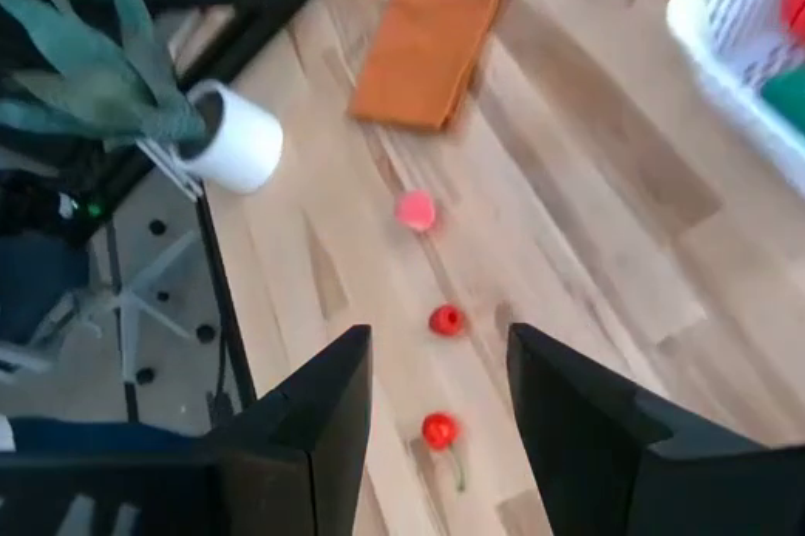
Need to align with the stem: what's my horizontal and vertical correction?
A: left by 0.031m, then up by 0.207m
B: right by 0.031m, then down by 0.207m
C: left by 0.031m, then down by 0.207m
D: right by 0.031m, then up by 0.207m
B
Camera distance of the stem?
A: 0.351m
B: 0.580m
A
